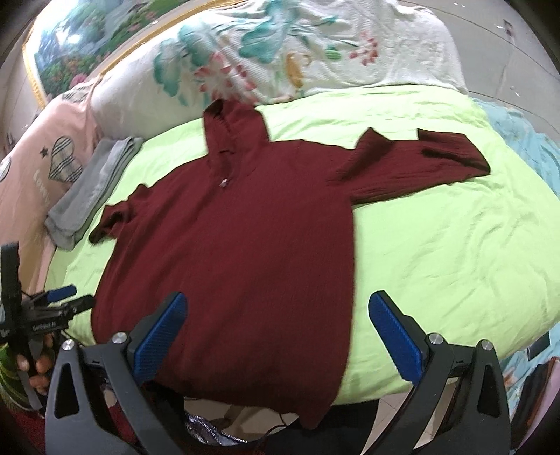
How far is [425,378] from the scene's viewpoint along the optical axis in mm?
43

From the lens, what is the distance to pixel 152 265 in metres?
0.30

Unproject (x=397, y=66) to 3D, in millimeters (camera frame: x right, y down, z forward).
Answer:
(419, -562, 489)

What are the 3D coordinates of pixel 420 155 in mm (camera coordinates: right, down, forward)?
(263, -133, 309)

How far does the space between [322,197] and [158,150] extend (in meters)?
0.61

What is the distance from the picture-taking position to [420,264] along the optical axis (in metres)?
0.20

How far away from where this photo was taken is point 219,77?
552 mm

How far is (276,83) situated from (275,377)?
2.416 feet

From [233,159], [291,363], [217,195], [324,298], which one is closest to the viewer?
[291,363]

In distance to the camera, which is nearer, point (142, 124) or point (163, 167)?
point (163, 167)

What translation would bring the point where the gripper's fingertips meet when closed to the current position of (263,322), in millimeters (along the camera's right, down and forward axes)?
(-14, 60, 78)

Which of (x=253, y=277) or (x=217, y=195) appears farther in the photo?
(x=217, y=195)

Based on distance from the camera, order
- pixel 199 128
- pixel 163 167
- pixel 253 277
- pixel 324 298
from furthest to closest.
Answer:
1. pixel 199 128
2. pixel 163 167
3. pixel 253 277
4. pixel 324 298

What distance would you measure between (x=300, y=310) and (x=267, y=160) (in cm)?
31.7

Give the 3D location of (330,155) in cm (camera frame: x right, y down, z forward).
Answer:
(10.0, -13.6, 37.0)

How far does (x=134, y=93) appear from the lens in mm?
555

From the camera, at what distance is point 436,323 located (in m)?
0.15

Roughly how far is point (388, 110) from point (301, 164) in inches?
12.88

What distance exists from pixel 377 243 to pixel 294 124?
0.40 m

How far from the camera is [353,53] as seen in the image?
0.50 m

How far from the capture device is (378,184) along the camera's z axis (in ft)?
0.94

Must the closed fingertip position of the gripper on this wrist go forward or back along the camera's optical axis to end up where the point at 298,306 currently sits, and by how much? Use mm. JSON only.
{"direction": "forward", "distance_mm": 79}

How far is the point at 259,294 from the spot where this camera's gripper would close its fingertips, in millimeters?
109

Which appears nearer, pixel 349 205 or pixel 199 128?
pixel 349 205

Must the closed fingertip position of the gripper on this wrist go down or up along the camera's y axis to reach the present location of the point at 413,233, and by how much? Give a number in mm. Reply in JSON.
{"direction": "up", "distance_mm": 31}

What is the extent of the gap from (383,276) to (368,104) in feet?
1.64

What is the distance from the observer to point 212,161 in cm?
46.4
